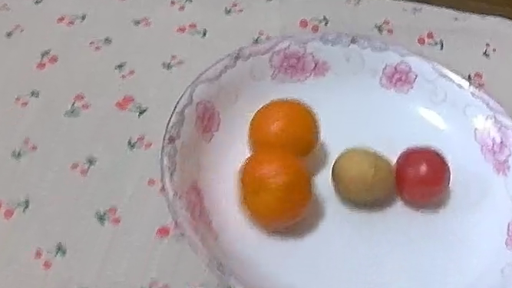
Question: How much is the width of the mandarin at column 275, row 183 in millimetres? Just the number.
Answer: 31

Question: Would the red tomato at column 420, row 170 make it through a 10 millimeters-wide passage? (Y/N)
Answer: N.

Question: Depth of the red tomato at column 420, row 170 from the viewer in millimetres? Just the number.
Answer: 268

